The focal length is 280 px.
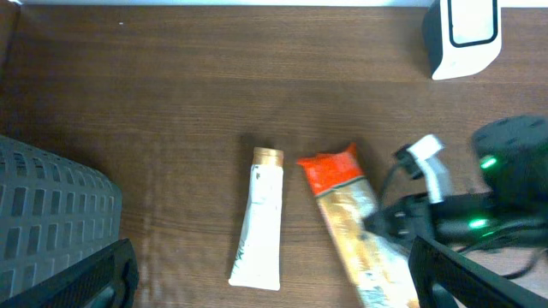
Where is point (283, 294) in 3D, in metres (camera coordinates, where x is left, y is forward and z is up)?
(-0.014, 0.425, -0.215)

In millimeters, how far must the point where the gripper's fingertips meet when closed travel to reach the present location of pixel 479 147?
248

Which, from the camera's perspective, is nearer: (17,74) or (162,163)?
(162,163)

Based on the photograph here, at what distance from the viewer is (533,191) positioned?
0.230 meters

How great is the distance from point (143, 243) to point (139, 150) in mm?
155

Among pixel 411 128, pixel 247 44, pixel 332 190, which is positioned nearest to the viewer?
pixel 332 190

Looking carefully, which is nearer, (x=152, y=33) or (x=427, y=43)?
(x=427, y=43)

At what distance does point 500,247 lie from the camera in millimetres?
273

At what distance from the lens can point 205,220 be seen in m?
0.450

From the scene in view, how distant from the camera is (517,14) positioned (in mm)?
498

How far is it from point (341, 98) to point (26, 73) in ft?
1.904

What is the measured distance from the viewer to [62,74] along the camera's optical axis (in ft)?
1.671

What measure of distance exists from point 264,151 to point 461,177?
1.058ft

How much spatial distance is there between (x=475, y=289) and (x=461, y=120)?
1.614ft

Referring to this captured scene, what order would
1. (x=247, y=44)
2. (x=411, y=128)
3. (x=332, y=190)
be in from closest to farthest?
(x=332, y=190) → (x=411, y=128) → (x=247, y=44)

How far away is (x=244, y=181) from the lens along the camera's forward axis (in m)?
0.460

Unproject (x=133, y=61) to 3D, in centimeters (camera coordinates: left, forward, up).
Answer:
(26.1, 50.9, 17.2)

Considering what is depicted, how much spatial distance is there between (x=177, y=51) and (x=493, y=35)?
20.44 inches

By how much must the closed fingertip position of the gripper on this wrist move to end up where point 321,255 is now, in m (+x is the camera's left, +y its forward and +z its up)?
(-0.074, 0.339, -0.124)

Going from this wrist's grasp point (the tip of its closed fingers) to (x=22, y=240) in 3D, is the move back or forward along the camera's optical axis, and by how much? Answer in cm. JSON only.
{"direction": "forward", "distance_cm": 16.0}

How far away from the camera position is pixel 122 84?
50.1 centimetres

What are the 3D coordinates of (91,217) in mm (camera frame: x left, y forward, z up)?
(246, 369, -85)

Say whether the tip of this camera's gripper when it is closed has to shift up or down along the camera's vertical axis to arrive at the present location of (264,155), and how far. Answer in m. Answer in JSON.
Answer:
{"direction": "up", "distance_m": 0.033}

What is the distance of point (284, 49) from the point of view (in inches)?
19.77

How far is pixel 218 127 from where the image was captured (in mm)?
479

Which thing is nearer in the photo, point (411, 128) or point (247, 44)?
point (411, 128)

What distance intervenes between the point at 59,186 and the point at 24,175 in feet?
0.162
